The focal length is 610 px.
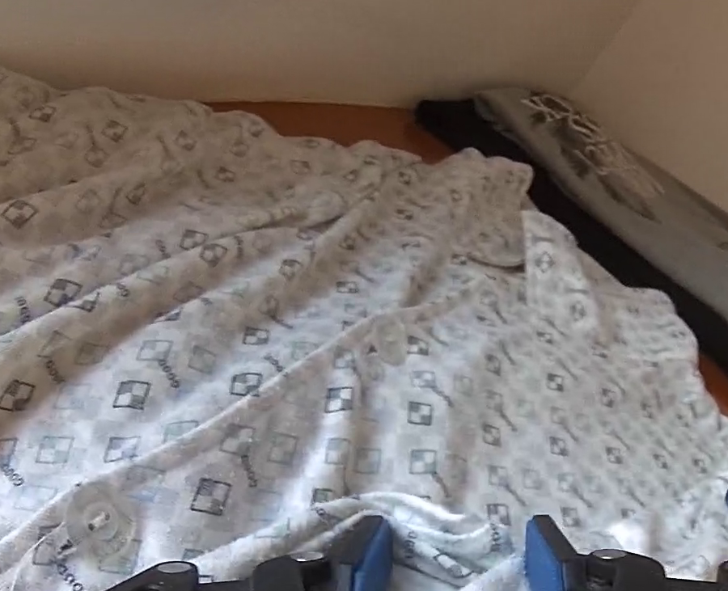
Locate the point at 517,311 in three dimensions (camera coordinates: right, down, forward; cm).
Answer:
(7.7, 0.8, 29.8)

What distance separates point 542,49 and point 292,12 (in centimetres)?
36.5

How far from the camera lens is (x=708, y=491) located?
0.794ft

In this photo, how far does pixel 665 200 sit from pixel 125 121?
21.46 inches

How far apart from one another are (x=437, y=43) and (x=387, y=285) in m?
0.289

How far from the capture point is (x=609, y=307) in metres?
0.352

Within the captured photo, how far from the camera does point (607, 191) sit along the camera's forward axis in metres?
0.495

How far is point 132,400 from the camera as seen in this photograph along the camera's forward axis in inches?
6.18

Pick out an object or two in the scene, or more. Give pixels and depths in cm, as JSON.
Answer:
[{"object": "white garment", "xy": [220, 332], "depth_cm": 19.2}]

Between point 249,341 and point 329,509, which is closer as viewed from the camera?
point 329,509

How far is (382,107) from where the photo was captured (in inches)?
18.56

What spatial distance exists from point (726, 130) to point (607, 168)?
26.2cm

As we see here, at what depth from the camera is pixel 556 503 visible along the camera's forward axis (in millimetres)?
211

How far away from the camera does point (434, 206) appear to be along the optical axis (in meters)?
0.343

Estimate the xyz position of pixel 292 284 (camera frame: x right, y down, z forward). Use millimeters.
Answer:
(-27, -5, 229)

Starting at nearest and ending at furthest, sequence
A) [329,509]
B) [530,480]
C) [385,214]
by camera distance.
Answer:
[329,509]
[530,480]
[385,214]

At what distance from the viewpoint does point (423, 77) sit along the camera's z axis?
0.485 metres

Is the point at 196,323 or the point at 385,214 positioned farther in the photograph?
the point at 385,214
